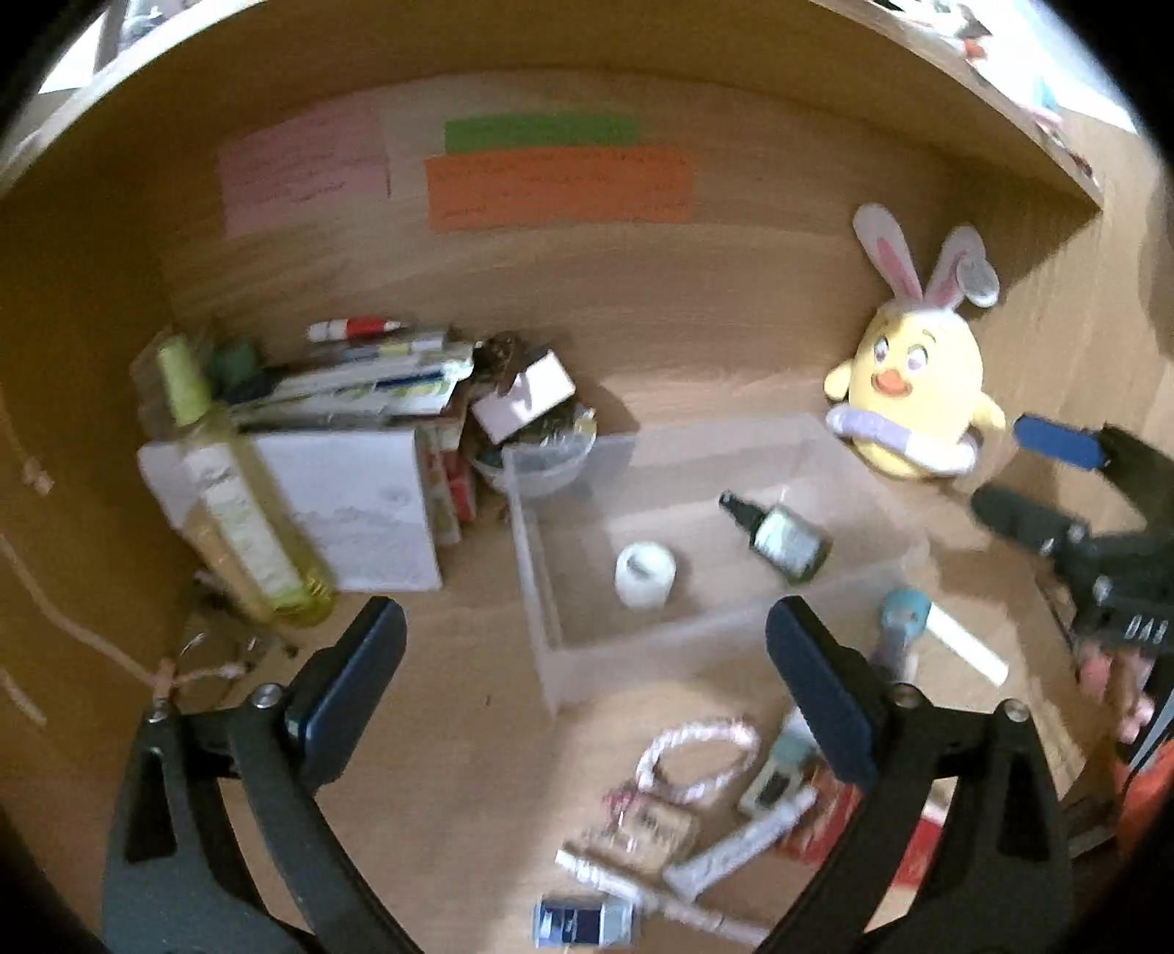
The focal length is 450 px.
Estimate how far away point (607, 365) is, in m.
0.40
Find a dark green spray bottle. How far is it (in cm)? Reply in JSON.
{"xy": [786, 538], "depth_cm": 29.3}
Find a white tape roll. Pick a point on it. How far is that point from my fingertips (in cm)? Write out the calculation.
Where the fingertips would meet: pixel (585, 591), depth ≈ 13.1 cm
White tape roll: pixel (644, 577), depth ≈ 28.7 cm
Ahead = object depth − fingertip depth = 28.7 − 13.1 = 15.6 cm
Right of the fingertips ≈ 3.8 cm
Down from the fingertips ≈ 3.3 cm
Distance = √(ahead² + right² + down²) = √(15.6² + 3.8² + 3.3²) = 16.4 cm
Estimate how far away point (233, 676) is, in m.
0.22
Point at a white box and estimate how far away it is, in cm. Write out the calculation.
Location: (522, 392)
Edges: (482, 426), (564, 371)
Span in the image = √((564 − 482)² + (426 − 371)²) = 99 px
Physical span ≈ 7.3 cm
Depth = focal length × physical span / span in the image = 450 × 7.3 / 99 = 33.2 cm
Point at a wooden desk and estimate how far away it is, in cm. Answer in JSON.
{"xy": [456, 703], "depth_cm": 24.0}
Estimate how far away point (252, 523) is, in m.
0.21
